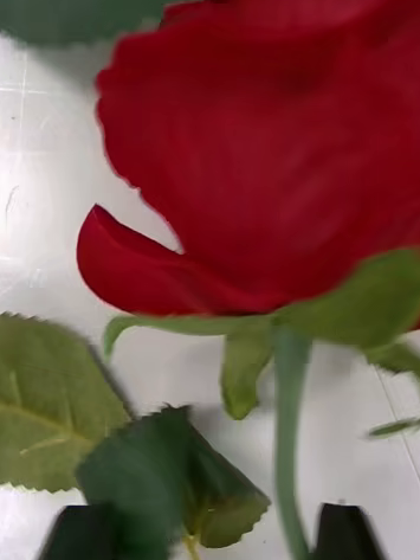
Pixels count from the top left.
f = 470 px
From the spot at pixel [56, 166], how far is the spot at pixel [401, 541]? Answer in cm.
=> About 14.9 cm apart.
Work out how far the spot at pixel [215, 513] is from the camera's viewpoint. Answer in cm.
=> I'd estimate 10.8 cm.
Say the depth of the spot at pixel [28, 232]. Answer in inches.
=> Roughly 5.0 in.
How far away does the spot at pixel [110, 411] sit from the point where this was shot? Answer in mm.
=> Its depth is about 128 mm.
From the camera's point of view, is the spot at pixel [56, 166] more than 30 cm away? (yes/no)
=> no
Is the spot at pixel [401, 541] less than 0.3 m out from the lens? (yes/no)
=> yes
